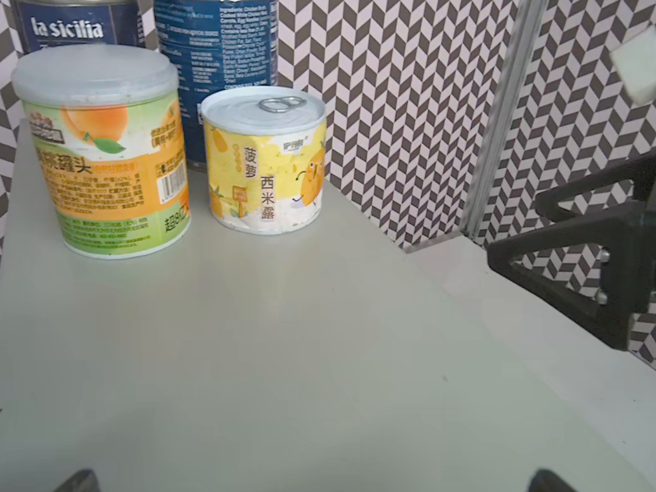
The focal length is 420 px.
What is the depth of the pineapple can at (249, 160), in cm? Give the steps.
Physical size ≈ 7.2 cm
Opposite edges: (207, 160), (326, 160)
Apparent size = 326 - 207 = 119 px
Depth = focal length * physical size / apparent size = 420 * 7.2 / 119 = 25.4 cm
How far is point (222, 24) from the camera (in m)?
0.269
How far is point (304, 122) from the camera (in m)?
0.244
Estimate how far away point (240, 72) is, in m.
0.289
